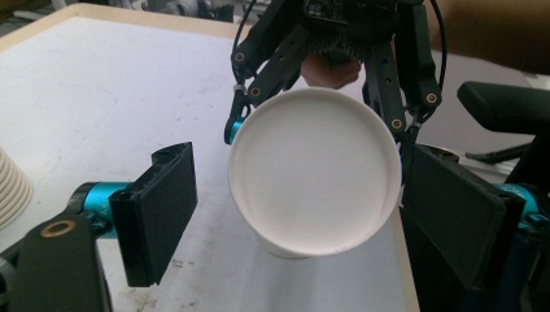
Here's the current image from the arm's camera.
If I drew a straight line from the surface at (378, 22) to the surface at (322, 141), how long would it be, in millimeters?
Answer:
89 mm.
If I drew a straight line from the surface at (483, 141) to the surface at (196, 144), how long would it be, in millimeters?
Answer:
1668 mm.
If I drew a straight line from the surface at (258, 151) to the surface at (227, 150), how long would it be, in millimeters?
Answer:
195 mm.
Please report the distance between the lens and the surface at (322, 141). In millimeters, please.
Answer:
94 mm.
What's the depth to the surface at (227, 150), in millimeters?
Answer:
285 mm.
